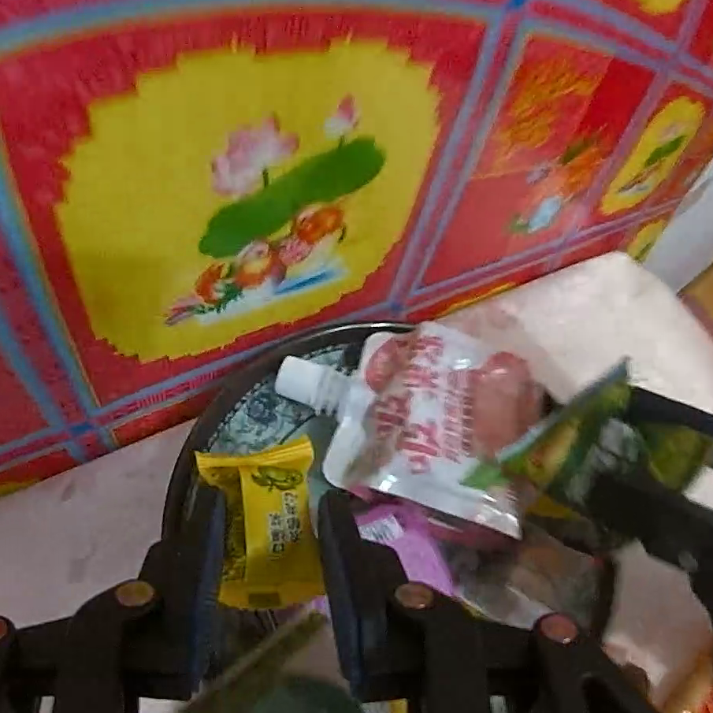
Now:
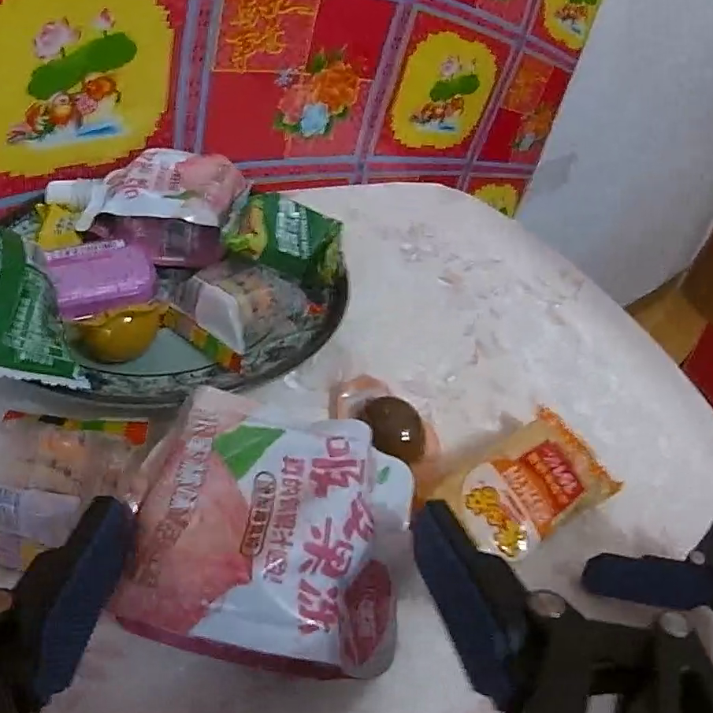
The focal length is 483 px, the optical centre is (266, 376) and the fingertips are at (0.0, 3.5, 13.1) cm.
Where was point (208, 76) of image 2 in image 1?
[462, 186]
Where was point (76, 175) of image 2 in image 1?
[268, 340]
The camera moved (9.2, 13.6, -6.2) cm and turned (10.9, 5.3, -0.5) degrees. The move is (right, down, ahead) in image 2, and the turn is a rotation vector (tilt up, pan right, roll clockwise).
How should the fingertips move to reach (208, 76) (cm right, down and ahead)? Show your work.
In image 1: (462, 186)
Lens distortion: too large to triangulate
Depth ≈ 23.9 cm
Right of the camera ≈ -3.4 cm
Down from the camera ≈ -17.4 cm
From the fingertips = (right, down, depth) - fingertips = (-3.4, -17.4, 23.9) - (0.0, 3.5, 13.1) = (-3.4, -20.9, 10.8) cm
Between the fingers? no
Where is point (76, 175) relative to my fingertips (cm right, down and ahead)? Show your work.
In image 1: (268, 340)
Lens distortion: too large to triangulate
Depth ≈ 24.5 cm
Right of the camera ≈ -10.9 cm
Down from the camera ≈ -11.6 cm
From the fingertips = (right, down, depth) - fingertips = (-10.9, -11.6, 24.5) - (0.0, 3.5, 13.1) = (-10.9, -15.1, 11.4) cm
Between the fingers? no
